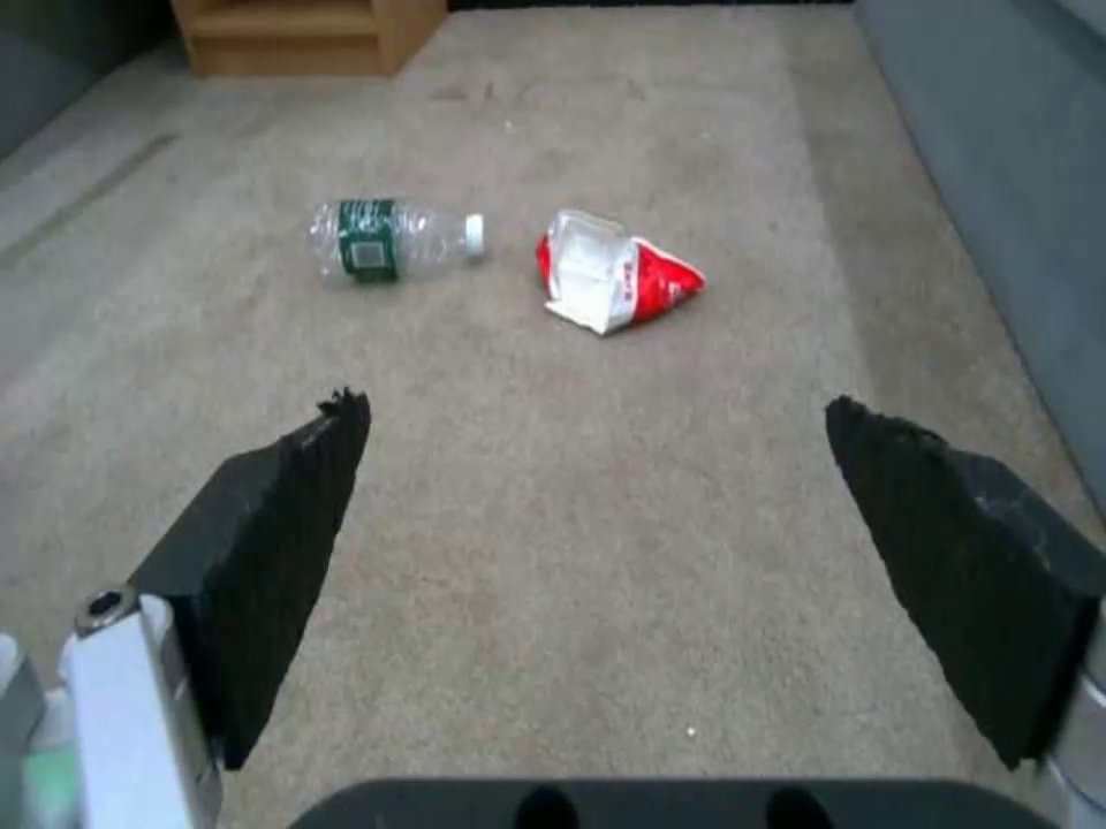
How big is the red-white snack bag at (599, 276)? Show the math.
Real size ≈ 13.4 cm
Endpoints: (539, 241), (662, 313)
Size in pixels = √((662 - 539)² + (313 - 241)²) = 143 px
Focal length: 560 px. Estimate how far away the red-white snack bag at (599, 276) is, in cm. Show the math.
Depth = focal length · real size / size in pixels = 560 · 13.4 / 143 = 52.5 cm
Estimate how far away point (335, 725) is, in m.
0.326
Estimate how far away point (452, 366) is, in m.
0.515
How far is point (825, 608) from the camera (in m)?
0.348
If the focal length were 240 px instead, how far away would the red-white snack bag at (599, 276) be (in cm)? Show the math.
Depth = focal length · real size / size in pixels = 240 · 13.4 / 143 = 22.5 cm
